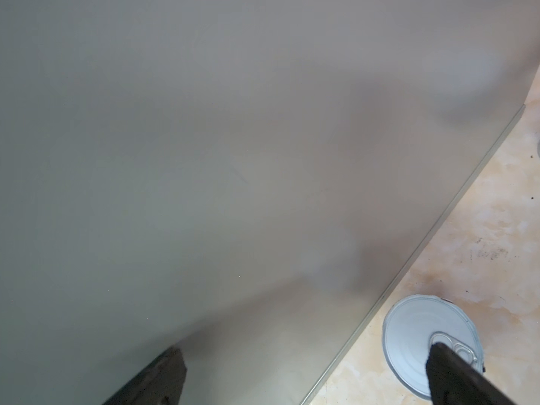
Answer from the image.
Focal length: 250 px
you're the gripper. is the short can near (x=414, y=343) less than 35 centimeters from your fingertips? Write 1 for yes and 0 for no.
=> 1
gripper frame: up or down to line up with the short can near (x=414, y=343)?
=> down
